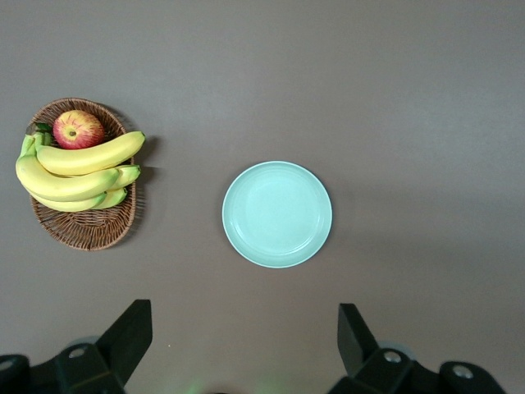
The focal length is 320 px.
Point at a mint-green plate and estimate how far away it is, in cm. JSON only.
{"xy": [276, 207], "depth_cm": 59.5}
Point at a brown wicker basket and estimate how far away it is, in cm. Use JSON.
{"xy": [93, 229], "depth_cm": 61.9}
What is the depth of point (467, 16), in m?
0.52
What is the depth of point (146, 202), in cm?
61.2
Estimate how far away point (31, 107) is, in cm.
58.9
